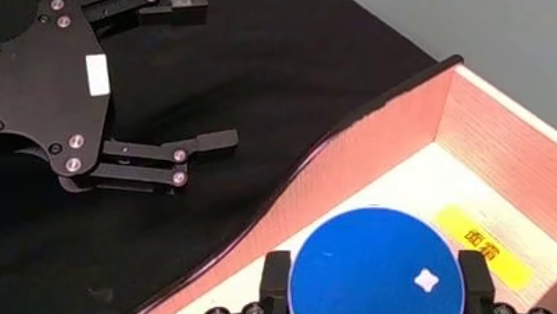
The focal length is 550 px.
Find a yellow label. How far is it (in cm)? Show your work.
Location: (453, 220)
Edge pixels: (441, 210), (527, 282)
Size in the image = √((527 − 441)² + (282 − 210)²) = 112 px
Physical size ≈ 5.0 cm
Distance from the camera = focal length × physical size / size in the image = 550 × 5.0 / 112 = 24.6 cm
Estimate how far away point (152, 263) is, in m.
0.325
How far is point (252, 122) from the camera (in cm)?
41.6
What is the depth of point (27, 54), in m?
0.237
